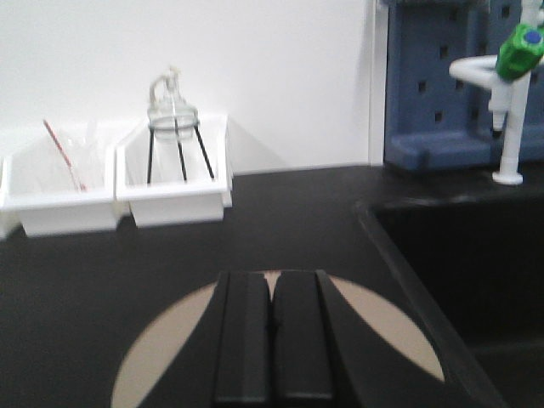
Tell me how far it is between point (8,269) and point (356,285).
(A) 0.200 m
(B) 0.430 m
B

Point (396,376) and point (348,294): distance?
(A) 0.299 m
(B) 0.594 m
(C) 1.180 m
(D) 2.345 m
A

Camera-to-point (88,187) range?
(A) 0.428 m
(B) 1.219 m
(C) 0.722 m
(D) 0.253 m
C

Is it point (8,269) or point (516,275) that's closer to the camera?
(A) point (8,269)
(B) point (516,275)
A

